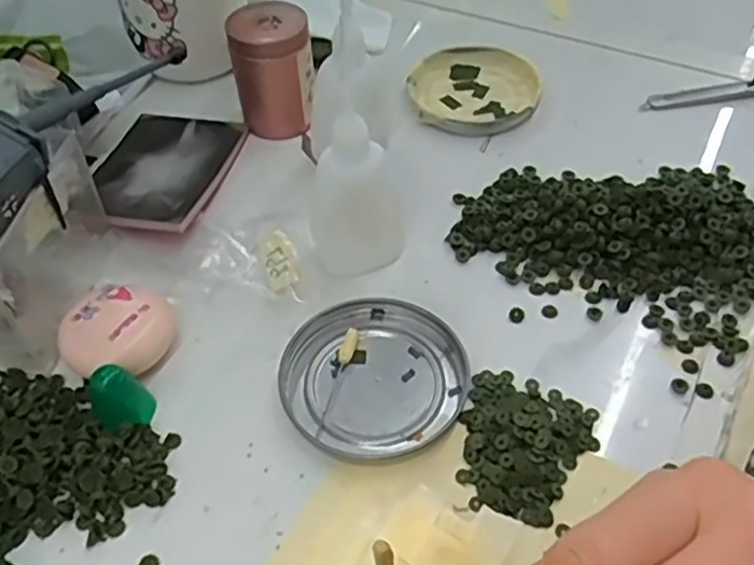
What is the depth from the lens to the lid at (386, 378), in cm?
31.8
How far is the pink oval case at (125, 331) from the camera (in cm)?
32.4
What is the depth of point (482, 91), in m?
0.445
